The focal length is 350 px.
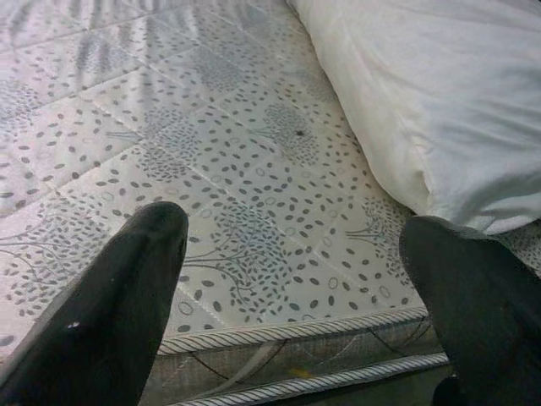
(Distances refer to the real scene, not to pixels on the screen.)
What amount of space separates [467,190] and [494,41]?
162mm

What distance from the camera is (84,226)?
27.2cm

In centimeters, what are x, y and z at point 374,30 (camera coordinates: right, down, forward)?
(11.4, -20.1, 39.8)

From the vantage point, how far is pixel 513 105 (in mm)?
284

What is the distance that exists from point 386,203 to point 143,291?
0.341 m

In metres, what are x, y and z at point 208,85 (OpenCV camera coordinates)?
(-0.083, -0.145, 0.423)

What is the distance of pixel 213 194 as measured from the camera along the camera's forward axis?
31.9 cm

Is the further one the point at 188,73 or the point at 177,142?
the point at 188,73

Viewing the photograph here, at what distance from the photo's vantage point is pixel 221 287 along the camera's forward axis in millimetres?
267

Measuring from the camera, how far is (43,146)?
310mm

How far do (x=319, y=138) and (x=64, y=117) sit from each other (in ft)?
0.905

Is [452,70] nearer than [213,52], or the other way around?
[452,70]

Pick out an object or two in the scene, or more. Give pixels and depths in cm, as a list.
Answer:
- pillow [439, 93]: 30.7 cm

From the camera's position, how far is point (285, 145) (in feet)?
1.280

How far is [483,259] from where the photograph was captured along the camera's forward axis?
0.071 meters

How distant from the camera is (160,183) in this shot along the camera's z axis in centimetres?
31.1
